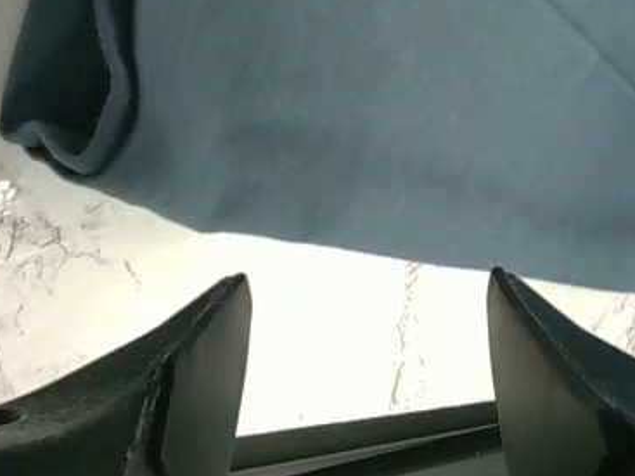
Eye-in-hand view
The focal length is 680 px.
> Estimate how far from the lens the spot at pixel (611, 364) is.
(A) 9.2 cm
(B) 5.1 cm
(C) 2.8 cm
(A)
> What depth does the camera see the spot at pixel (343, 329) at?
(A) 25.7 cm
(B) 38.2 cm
(A)
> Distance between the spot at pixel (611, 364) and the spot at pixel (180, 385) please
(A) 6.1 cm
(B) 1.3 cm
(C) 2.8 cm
(A)
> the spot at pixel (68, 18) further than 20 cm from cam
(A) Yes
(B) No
(B)
